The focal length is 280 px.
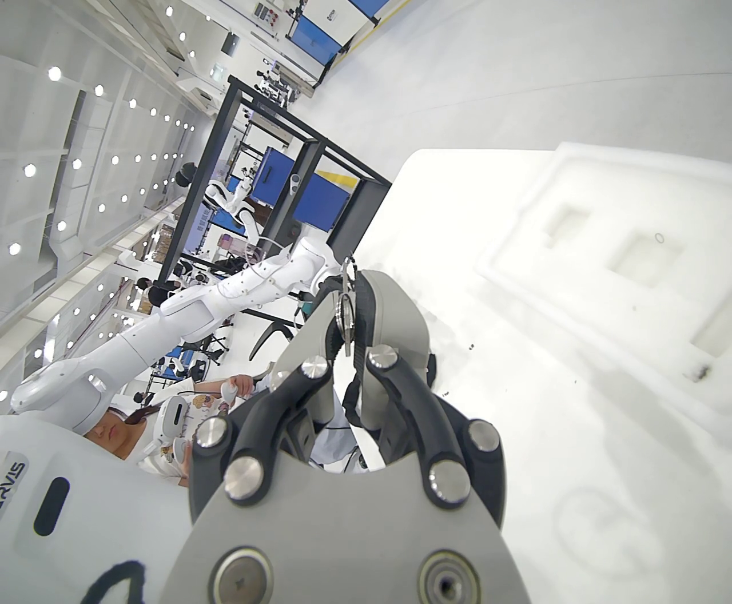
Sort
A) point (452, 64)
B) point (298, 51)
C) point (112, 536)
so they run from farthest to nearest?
point (298, 51)
point (452, 64)
point (112, 536)

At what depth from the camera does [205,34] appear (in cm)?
474.4

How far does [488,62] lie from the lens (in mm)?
1509

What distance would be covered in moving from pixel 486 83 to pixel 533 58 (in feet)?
0.890

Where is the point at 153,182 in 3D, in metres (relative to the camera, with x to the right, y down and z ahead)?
(-4.154, -2.234, 5.419)

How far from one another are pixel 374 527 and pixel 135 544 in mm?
474

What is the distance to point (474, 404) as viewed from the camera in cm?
37.1

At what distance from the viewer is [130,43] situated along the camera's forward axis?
3451 mm

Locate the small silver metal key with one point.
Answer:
[346,312]

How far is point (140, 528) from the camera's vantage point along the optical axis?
330 millimetres

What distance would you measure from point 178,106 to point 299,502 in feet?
24.066

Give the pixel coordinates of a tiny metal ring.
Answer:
(657, 237)

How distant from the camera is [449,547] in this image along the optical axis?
0.160ft

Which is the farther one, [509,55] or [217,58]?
[217,58]

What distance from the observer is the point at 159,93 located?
4.741 meters

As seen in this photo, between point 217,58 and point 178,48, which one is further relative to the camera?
point 217,58

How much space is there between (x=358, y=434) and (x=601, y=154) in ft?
1.907

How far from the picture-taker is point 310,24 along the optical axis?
4.009m

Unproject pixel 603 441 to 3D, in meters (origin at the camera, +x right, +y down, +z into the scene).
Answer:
(0.246, 0.149, 0.249)
